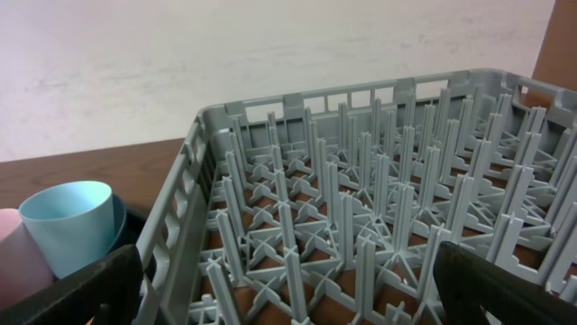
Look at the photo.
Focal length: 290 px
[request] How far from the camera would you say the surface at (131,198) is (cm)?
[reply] 44.7
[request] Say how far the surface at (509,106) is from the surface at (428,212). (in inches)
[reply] 10.4
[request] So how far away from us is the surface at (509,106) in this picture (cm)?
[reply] 44.7
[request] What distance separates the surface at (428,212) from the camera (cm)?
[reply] 32.5
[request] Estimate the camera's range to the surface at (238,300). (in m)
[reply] 0.271
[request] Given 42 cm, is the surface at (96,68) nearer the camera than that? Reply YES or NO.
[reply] NO
